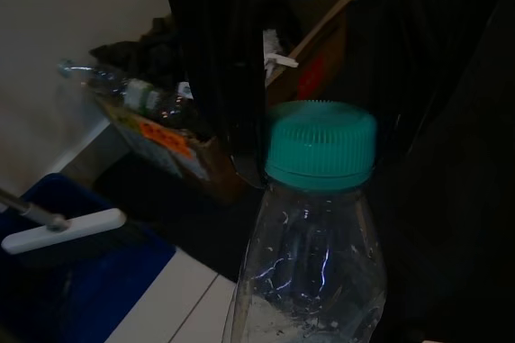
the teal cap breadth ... 0.024 m
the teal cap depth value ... 0.076 m
